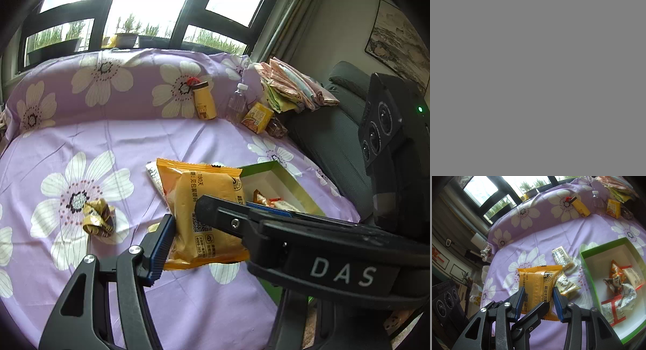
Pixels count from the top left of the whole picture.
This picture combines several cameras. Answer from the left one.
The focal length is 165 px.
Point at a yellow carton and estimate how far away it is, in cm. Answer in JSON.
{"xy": [257, 117], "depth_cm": 63.3}
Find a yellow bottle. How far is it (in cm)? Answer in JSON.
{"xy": [203, 100], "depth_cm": 55.3}
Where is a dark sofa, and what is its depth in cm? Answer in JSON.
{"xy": [335, 129], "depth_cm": 66.9}
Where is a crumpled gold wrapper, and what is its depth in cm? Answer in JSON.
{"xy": [98, 218], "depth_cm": 18.9}
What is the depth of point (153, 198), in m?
0.301
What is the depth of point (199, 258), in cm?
10.0
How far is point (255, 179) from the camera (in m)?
0.415
